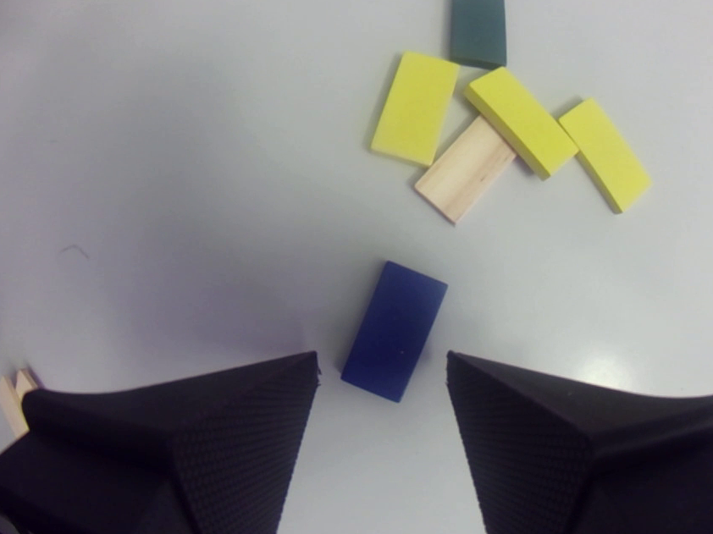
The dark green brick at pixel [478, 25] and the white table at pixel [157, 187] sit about 5 inches from each other.
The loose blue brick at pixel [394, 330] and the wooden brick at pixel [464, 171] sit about 2 inches from each other.
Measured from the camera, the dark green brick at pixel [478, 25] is 5 inches away.
